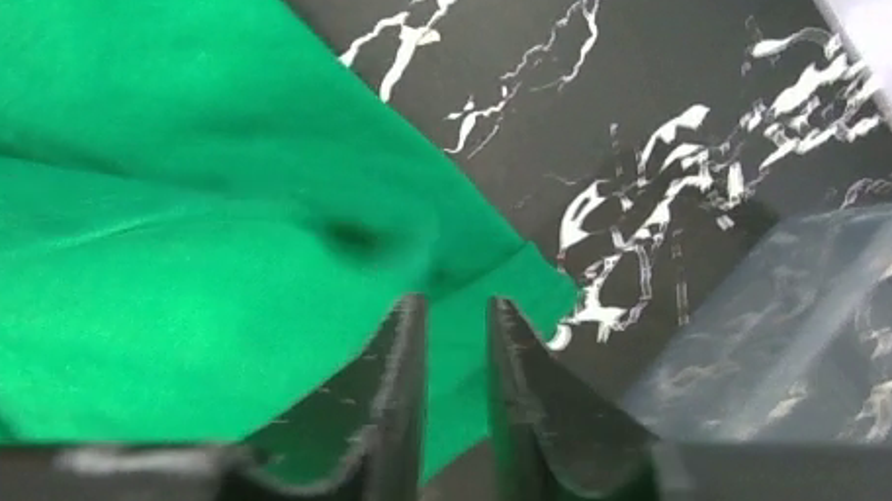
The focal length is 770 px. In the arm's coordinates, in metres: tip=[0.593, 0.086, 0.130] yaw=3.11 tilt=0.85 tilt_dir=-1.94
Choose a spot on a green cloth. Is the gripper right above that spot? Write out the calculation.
Green cloth: pixel (128, 214)
Going straight down, the gripper lands at: (340, 248)
Offset right in the picture ≈ -0.064 m
Offset up in the picture ≈ 0.013 m
Picture right, in the arm's axes = (cos(yaw), sin(yaw)) = (cos(3.11), sin(3.11)) = (-1.000, 0.032)
Picture up, in the arm's axes = (-sin(yaw), cos(yaw)) = (-0.032, -1.000)
Move = offset right · picture right + offset up · picture up = -0.064 · (-1.000, 0.032) + 0.013 · (-0.032, -1.000) = (0.064, -0.015) m
Goal = tip + move = (0.593, 0.086) + (0.064, -0.015) = (0.657, 0.071) m
Distance to move = √(0.064² + (-0.015)²) = 0.066 m
Lined up (within 0.02 m)? 0.066 ≥ 0.02, so no
